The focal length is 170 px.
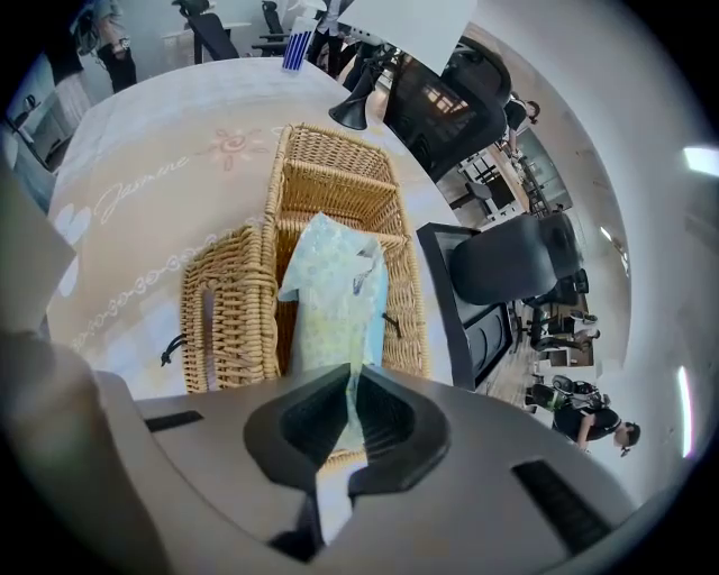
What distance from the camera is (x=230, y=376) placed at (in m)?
0.087

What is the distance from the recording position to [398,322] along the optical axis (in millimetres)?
161

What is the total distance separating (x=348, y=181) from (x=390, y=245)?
0.257ft

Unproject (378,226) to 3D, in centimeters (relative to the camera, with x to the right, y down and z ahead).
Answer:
(2.7, -7.3, 20.8)

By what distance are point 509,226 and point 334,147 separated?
288mm

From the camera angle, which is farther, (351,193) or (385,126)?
(385,126)

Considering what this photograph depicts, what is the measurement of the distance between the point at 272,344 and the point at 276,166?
135 millimetres

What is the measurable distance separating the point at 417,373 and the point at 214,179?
0.337 meters

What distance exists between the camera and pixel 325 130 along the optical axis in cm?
14.9

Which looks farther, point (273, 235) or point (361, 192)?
point (361, 192)

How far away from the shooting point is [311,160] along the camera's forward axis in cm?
18.1

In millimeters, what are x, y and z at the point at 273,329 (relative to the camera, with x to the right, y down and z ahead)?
(-50, 28, 95)

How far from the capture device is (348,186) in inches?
6.58

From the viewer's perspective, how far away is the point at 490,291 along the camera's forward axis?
248 mm

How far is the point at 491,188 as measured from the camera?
7.811ft

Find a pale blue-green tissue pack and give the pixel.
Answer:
(335,303)

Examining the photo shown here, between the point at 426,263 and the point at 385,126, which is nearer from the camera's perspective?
the point at 426,263

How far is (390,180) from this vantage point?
17.9 cm
